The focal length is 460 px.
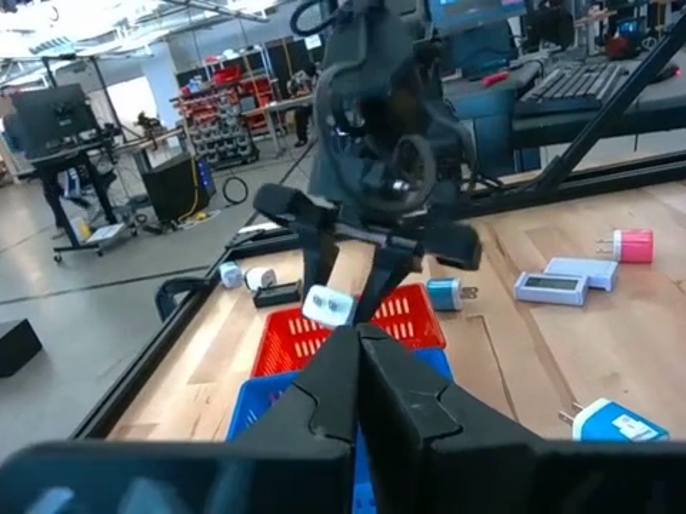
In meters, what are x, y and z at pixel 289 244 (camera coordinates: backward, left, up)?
(-0.769, 0.090, 0.020)

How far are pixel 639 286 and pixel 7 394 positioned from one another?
2532 mm

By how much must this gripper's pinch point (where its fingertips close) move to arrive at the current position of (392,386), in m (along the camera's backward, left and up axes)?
(0.036, -0.005, -0.001)

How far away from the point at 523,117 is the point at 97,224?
3.873 meters

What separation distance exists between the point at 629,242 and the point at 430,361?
299 millimetres

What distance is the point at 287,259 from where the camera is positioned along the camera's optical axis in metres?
0.735

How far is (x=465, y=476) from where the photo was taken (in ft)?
0.163

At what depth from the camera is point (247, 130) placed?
4715 mm

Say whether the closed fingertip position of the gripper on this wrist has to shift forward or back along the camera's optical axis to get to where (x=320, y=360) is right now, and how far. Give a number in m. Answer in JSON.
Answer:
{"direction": "back", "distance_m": 0.026}

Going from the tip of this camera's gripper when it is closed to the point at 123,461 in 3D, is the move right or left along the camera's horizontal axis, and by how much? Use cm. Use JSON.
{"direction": "left", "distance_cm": 2.0}

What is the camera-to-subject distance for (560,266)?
0.494 m

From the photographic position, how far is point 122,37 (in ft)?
13.799

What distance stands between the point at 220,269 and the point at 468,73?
87.2 cm

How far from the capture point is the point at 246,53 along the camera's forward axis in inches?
174.53

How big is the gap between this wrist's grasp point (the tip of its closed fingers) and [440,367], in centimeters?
23.0

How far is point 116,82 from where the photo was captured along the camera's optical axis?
4323mm

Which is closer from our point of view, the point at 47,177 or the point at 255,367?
the point at 255,367

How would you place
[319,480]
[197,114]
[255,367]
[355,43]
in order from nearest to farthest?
1. [319,480]
2. [355,43]
3. [255,367]
4. [197,114]

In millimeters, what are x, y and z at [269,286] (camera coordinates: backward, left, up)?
(-617, 100, -39)

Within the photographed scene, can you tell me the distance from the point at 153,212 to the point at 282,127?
63.24 inches

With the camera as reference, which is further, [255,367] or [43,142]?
[43,142]

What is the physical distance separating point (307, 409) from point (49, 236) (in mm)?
5409

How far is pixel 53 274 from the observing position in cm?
353.6

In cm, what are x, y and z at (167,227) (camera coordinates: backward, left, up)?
(-391.4, 151.7, 25.3)

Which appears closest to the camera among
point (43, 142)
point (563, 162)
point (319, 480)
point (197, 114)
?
point (319, 480)

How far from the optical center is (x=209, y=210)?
423.1cm

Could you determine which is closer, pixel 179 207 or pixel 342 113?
pixel 342 113
